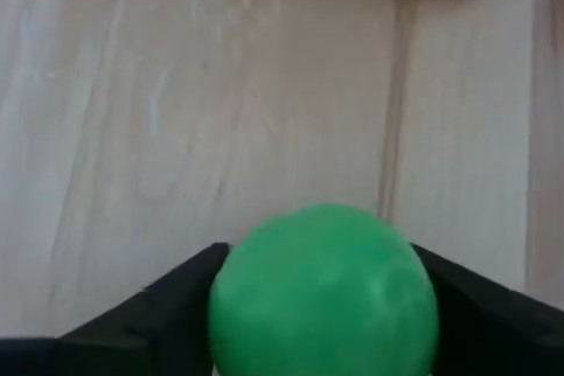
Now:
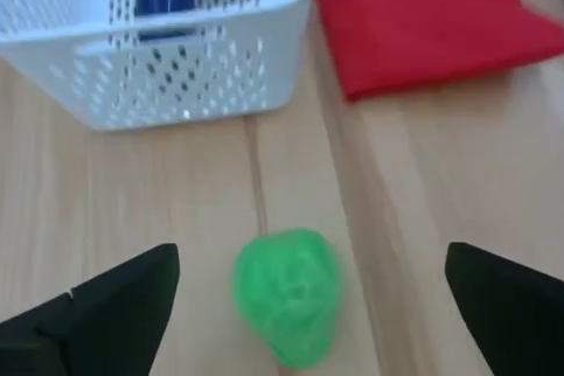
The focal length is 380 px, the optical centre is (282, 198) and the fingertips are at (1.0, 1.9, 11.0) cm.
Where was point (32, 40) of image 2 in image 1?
out of view
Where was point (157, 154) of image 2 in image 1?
[239, 17]
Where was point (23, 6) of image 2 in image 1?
out of view
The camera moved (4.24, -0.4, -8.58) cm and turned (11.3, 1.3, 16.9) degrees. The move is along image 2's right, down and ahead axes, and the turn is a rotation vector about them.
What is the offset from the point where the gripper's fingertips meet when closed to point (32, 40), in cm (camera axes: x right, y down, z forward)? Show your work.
Match in image 1: out of view, so can't triangulate
Depth ≈ 14.5 cm
Right of the camera ≈ -9.7 cm
Down from the camera ≈ -6.1 cm
Offset = (right, down, depth) - fingertips = (-9.7, -6.1, 14.5) - (1.0, 1.9, 11.0) = (-10.7, -8.0, 3.5) cm
Is that point where the fingertips would close? no
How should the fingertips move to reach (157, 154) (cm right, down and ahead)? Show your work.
Match in image 1: (239, 17)
Lens distortion: small
Corrected for the turn = (239, 17) rotated by (-11.3, -1.3, -16.9) degrees = (196, 120)
Disparity in x = 196 - 157 = 39 px
Pixels from centre = 196 - 282 = -86 px
Depth = (focal length · move right - pixels from centre · move ahead) / disparity = (380 · 4.24 - (-86) · (-8.58)) / 39 = (1611.2 - 737.88) / 39 = 873.32 / 39 = 22.4 cm
Right of the camera = (x - centre x) · depth / focal length = (157 - 282) · 22.4 / 380 = -7.4 cm
Down from the camera = (y - centre y) · depth / focal length = (154 - 198) · 22.4 / 380 = -2.6 cm
Offset = (right, down, depth) - fingertips = (-7.4, -2.6, 22.4) - (1.0, 1.9, 11.0) = (-8.4, -4.5, 11.4) cm
Is that point where the fingertips would close? no
